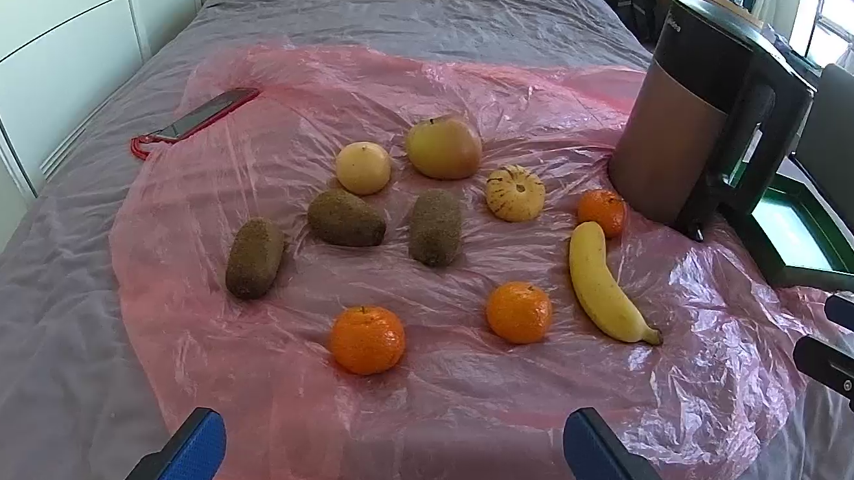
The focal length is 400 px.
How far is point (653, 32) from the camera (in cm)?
128.1
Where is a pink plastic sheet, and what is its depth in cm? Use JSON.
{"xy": [390, 442], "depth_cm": 19.8}
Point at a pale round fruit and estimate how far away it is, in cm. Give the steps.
Pixel: (364, 167)
Edges: (335, 168), (391, 168)
Size in the image = 391 - 335 = 56 px
True size ~ 5.1 cm
Distance from the camera = focal length * true size / size in the image = 400 * 5.1 / 56 = 36.4 cm
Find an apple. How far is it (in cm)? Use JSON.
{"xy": [443, 148], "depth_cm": 34.8}
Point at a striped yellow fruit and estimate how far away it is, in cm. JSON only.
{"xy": [514, 193], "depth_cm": 32.1}
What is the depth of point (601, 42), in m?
0.749
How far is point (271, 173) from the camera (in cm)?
35.9
